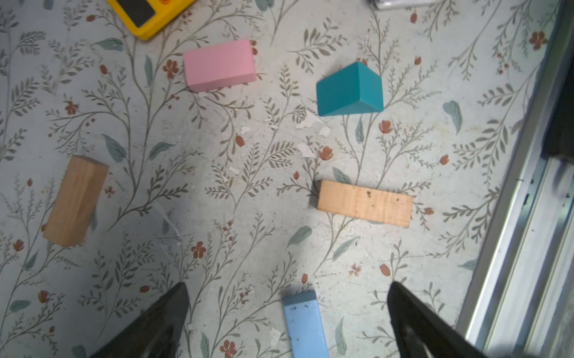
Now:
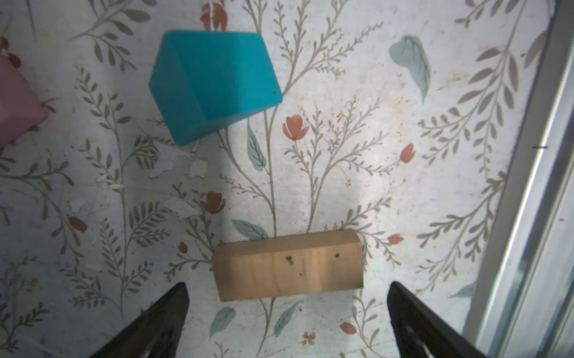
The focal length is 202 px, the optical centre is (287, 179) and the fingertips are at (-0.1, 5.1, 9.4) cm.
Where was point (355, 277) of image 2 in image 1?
[405, 218]
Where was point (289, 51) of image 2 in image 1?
[392, 89]
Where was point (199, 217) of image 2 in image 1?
[314, 159]
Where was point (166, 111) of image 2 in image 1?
[324, 96]
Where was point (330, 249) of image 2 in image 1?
[394, 195]
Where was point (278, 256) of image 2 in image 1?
[362, 189]
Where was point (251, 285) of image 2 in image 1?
[340, 204]
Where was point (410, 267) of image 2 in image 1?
[435, 234]
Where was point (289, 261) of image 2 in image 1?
[368, 194]
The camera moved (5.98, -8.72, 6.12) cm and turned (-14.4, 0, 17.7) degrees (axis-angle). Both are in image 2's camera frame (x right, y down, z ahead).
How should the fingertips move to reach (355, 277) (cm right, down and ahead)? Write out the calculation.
In image 1: (405, 218)
Lens distortion: small
Corrected for the turn = (405, 218) rotated by (14.4, 0, -17.7) degrees = (404, 130)
Shift in y = 130 - 277 = -147 px
Pixels from centre = 130 - 179 = -49 px
Depth = (focal length * move down - pixels from centre * move ahead) / shift = (202 * (-8.72) - (-49) * 6.12) / (-147) = (-1761.44 - (-299.88)) / (-147) = -1461.56 / (-147) = 9.9 cm
Right of the camera ~ 3.3 cm
Down from the camera ~ 4.6 cm
Offset = (right, down, depth) - fingertips = (3.3, 4.6, 9.9) - (-0.1, 5.1, 9.4) = (3.4, -0.5, 0.5) cm
If I closed now, would that point be between the fingertips? maybe
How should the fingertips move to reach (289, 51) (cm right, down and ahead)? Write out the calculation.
In image 1: (392, 89)
Lens distortion: small
Corrected for the turn = (392, 89) rotated by (14.4, 0, -17.7) degrees = (365, -16)
Shift in x = 365 - 289 = 76 px
Pixels from centre = 365 - 287 = 78 px
Depth = (focal length * move right - pixels from centre * move ahead) / shift = (202 * 5.98 - 78 * 6.12) / 76 = (1207.96 - 477.36) / 76 = 730.6 / 76 = 9.6 cm
Right of the camera ~ 0.1 cm
Down from the camera ~ -5.7 cm
Offset = (right, down, depth) - fingertips = (0.1, -5.7, 9.6) - (-0.1, 5.1, 9.4) = (0.2, -10.8, 0.2) cm
If I closed now, would that point be between the fingertips? no
